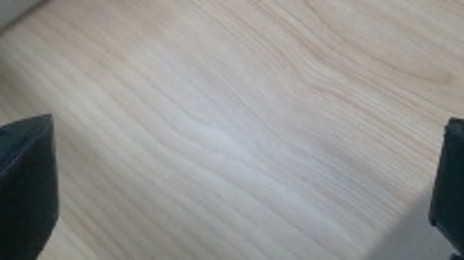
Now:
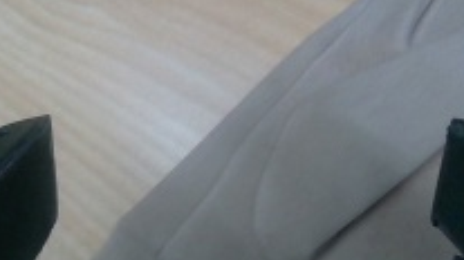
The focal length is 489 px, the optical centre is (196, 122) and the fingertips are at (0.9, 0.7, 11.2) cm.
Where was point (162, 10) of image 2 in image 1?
[284, 138]
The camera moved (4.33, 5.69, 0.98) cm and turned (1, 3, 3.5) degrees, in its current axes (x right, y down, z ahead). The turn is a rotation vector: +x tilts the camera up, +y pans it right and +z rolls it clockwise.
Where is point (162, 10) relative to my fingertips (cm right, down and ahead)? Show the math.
In image 1: (284, 138)
Lens distortion: small
Corrected for the turn = (284, 138) rotated by (-1, -3, -3.5) degrees = (259, 142)
Disparity in y = 142 - 10 = 132 px
Pixels from centre = 142 - 122 = 20 px
Depth = (focal length * move down - pixels from centre * move ahead) / disparity = (489 * 5.69 - 20 * 0.98) / 132 = (2782.41 - 19.6) / 132 = 2762.81 / 132 = 20.9 cm
Right of the camera = (x - centre x) * depth / focal length = (162 - 196) * 20.9 / 489 = -1.5 cm
Down from the camera = (y - centre y) * depth / focal length = (10 - 122) * 20.9 / 489 = -4.8 cm
From the fingertips = (right, down, depth) - fingertips = (-1.5, -4.8, 20.9) - (0.9, 0.7, 11.2) = (-2.4, -5.5, 9.7) cm
Would the fingertips close on that exact spot? no
